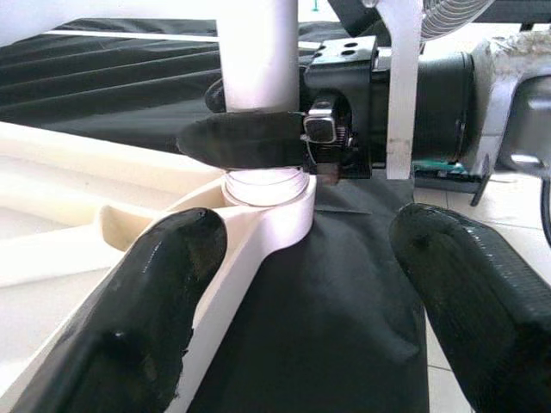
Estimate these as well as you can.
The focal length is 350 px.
- How much distance lies between the corner socket seen at (266, 202) and the surface at (374, 126), point to point (cm)? Round it.
- 8 centimeters or so.
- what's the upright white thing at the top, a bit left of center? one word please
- pole
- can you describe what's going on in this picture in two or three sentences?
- a white pole stands upright in a round socket at the corner of a white ribbed plastic piece, with a black mechanical gripper up against the pole. two shiny black gripper fingers reach in from the bottom of the view. black sheeting covers the surface behind and below, and light floor tiles show on the right.
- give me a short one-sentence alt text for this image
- a black robotic gripper at a white pole standing in the corner of a white plastic piece.
